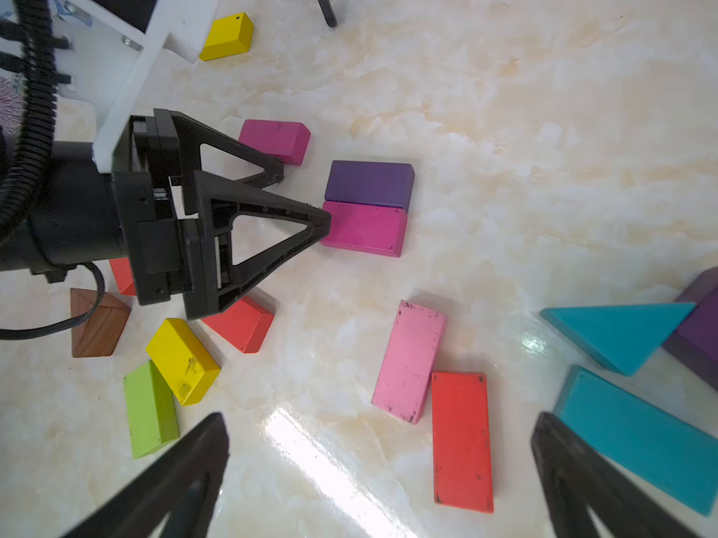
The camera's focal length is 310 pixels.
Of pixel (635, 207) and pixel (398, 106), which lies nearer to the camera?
pixel (635, 207)
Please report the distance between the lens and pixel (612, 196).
17.0 centimeters
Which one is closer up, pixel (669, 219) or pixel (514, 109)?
pixel (669, 219)
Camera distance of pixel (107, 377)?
29.7 centimeters
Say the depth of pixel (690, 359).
13.4 centimeters
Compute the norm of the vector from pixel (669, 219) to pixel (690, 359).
7.0 centimeters
